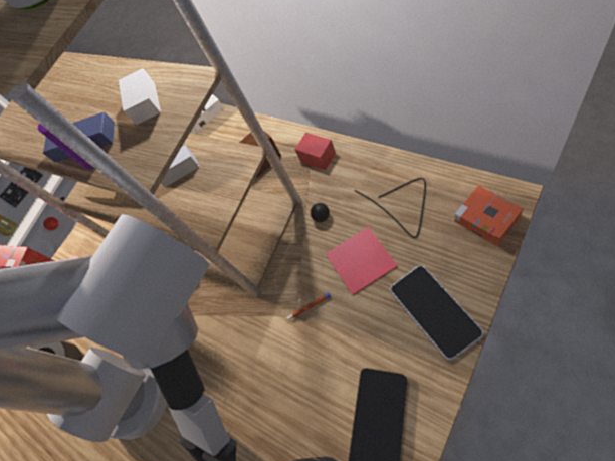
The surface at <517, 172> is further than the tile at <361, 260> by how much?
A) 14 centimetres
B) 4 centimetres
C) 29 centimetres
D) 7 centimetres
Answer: C)
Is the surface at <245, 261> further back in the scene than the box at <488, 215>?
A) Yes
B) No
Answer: A)
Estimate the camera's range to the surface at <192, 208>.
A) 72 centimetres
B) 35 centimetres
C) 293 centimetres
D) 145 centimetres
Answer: A)
